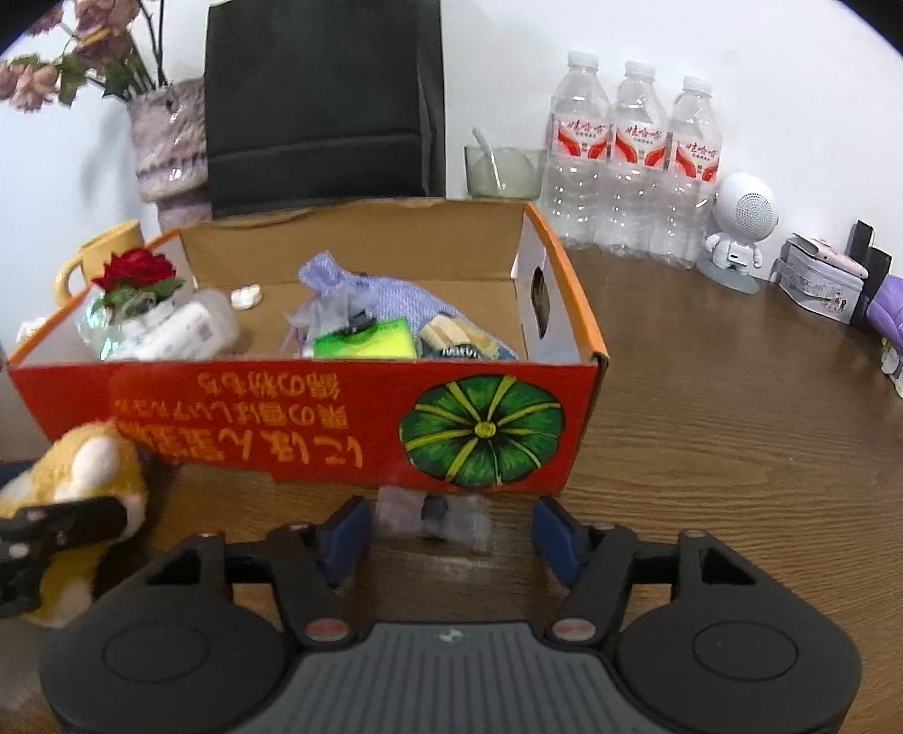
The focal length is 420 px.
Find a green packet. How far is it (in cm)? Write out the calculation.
Pixel: (387, 340)
Edges: (319, 338), (413, 338)
Size in the image = 413 − 319 = 94 px
True size ≈ 4.5 cm
Distance = focal length × true size ÷ size in the image = 420 × 4.5 ÷ 94 = 20.1 cm
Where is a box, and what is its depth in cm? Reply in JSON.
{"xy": [255, 409], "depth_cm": 14.8}
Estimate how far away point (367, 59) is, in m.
0.27
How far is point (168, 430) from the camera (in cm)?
16.0
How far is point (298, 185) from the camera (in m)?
0.36
